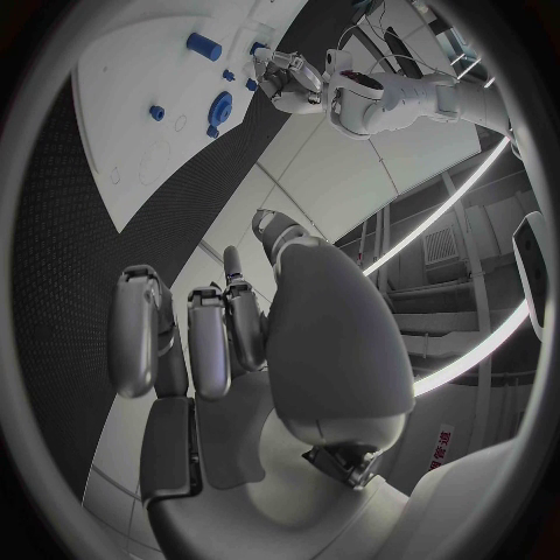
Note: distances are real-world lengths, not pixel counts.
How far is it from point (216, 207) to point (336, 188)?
1.212 m

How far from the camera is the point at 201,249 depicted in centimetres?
116.9

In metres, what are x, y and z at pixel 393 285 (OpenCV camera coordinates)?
(2.128, 0.071, 2.390)

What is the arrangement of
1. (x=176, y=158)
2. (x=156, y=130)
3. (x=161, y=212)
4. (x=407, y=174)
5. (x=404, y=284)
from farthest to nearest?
(x=404, y=284), (x=407, y=174), (x=161, y=212), (x=176, y=158), (x=156, y=130)

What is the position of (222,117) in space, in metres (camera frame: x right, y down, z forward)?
(-0.104, -0.253, 0.231)

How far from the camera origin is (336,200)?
4.839ft

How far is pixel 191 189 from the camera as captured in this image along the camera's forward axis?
0.375m

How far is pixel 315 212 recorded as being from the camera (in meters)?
1.593

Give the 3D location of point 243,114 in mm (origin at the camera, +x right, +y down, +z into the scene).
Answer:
(-90, -365, 336)

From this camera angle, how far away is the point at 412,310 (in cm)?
209.1

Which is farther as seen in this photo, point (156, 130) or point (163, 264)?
point (163, 264)

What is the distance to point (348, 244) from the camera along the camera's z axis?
3.676 metres

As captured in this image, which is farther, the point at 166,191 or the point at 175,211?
the point at 175,211

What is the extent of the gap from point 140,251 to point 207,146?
0.818ft

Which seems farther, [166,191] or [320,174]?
[320,174]

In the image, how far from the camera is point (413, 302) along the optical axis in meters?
2.040

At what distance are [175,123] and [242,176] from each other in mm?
802

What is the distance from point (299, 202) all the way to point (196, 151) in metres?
1.443

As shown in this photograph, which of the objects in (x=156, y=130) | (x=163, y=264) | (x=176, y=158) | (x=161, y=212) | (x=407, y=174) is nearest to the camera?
(x=156, y=130)

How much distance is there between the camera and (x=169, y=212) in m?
0.329

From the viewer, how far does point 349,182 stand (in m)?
1.361

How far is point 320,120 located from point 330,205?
2.296ft

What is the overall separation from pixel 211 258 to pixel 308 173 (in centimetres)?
113.1
